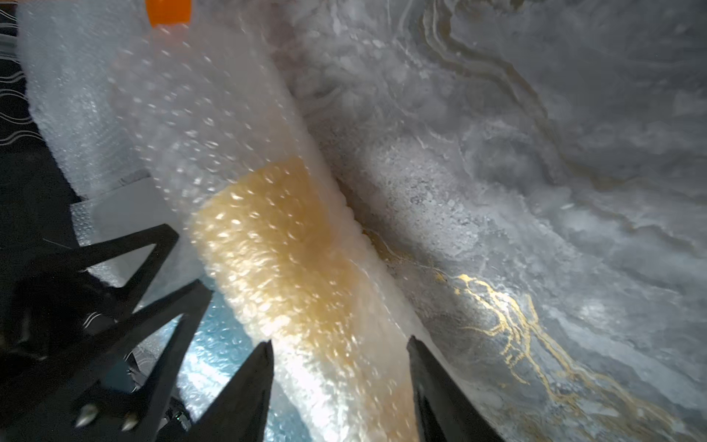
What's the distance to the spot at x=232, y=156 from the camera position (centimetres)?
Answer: 12.9 centimetres
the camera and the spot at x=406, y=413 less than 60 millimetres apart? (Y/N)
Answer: N
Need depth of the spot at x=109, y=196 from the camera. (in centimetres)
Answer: 40.6 centimetres
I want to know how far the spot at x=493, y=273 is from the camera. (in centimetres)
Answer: 14.6 centimetres
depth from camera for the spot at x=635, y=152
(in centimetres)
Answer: 10.7 centimetres
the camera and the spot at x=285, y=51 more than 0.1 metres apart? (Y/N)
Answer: Y
